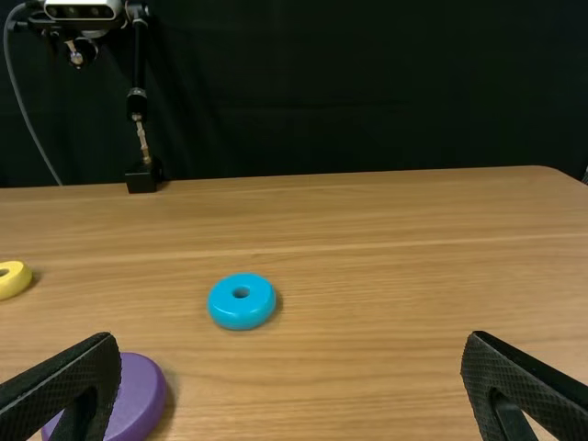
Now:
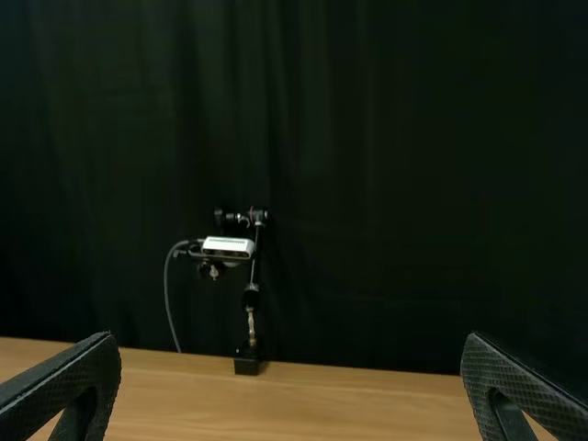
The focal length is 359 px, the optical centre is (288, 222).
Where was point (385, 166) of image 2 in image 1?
out of view
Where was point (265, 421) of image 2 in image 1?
[164, 222]
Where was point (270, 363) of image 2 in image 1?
[170, 182]
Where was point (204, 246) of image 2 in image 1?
[47, 3]
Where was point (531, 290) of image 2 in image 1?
[442, 81]
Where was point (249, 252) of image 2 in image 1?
[113, 8]
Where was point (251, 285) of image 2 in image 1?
[135, 89]
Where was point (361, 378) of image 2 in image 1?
[272, 182]
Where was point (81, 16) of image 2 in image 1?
out of view
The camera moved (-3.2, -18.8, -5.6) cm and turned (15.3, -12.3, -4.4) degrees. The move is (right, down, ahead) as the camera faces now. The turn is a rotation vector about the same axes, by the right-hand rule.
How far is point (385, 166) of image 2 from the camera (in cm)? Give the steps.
Match in image 1: out of view, so can't triangulate
Depth ~ 67.5 cm
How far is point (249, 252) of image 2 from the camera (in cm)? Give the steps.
Match in image 1: (113, 8)
Lens distortion: small
With the camera's turn undone = (113, 8) rotated by (-15.3, 12.3, 4.4) degrees = (224, 124)
Disparity in y = 124 - 252 = -128 px
Pixels from centre = 124 - 222 = -98 px
Depth = (focal length * move down - pixels from centre * move ahead) / disparity = (359 * (-18.8) - (-98) * (-5.6)) / (-128) = (-6749.2 - 548.8) / (-128) = -7298 / (-128) = 57.0 cm
